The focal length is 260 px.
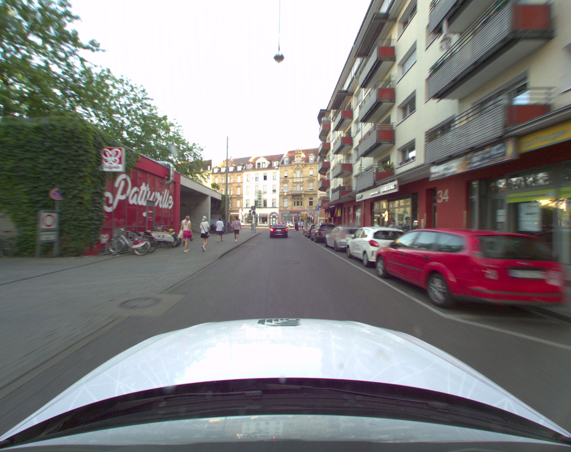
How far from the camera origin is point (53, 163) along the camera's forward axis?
9.63 m

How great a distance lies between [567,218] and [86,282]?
1319cm

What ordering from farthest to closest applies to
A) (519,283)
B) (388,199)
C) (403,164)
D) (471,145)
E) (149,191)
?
(388,199) → (403,164) → (149,191) → (471,145) → (519,283)

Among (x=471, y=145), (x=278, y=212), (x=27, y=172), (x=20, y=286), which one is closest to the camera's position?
(x=20, y=286)

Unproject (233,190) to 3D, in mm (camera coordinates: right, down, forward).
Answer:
(-15883, -10572, 77030)

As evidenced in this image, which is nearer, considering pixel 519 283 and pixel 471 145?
pixel 519 283

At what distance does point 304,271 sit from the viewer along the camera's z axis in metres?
8.26

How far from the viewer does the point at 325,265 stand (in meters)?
9.48

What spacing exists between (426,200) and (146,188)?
1568 cm

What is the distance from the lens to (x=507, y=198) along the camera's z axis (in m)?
9.21

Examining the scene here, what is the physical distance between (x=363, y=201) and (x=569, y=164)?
16.0m

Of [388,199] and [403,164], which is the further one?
[388,199]

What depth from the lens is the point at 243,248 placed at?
15780mm

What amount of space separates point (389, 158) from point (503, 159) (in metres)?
12.1

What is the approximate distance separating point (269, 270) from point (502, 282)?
19.0 feet

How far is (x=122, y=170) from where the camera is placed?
34.9ft

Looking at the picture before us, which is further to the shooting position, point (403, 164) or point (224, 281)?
point (403, 164)

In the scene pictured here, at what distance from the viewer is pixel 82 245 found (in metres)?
9.88

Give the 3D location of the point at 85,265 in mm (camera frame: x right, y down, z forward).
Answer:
(-6834, 1325, 8592)

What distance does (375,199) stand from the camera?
20905mm

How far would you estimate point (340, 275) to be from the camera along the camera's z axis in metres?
7.81

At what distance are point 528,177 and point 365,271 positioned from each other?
319 inches

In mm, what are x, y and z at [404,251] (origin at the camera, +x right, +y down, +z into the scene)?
(2847, 595, 6374)
